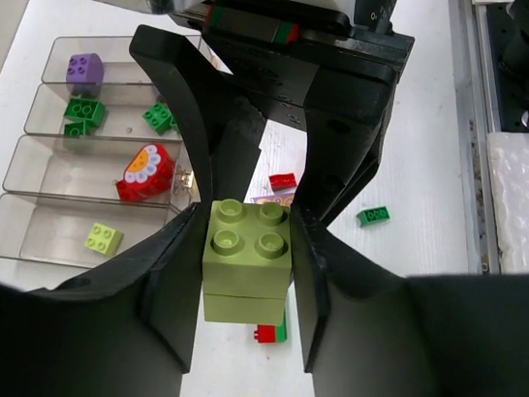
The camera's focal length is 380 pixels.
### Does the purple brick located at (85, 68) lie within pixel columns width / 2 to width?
no

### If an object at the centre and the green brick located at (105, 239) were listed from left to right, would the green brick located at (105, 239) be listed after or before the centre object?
before

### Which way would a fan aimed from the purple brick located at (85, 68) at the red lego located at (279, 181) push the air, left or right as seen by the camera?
right

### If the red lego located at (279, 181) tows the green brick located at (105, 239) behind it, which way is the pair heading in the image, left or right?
right

